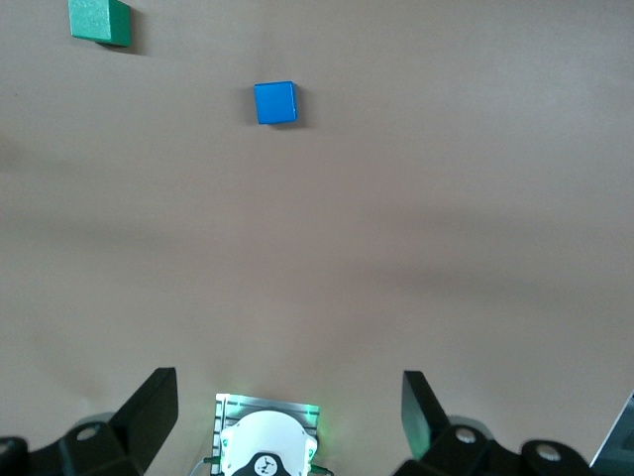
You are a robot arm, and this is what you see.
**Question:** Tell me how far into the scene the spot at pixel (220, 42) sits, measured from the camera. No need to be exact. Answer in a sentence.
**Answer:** The spot at pixel (220, 42) has a depth from the camera of 51 centimeters.

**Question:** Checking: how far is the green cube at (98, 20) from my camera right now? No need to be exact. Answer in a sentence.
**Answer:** Seen from the camera, the green cube at (98, 20) lies at a depth of 46 centimeters.

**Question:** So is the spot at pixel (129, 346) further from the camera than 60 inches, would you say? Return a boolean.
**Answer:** False

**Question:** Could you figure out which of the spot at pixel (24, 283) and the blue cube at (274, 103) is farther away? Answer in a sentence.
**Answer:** Out of the spot at pixel (24, 283) and the blue cube at (274, 103), the one further from the camera is the spot at pixel (24, 283).

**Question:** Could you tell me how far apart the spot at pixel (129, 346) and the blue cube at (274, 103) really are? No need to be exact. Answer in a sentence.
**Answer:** The estimated distance from the blue cube at (274, 103) to the spot at pixel (129, 346) is 49 centimeters.

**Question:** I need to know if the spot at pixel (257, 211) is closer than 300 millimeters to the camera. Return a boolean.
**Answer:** False

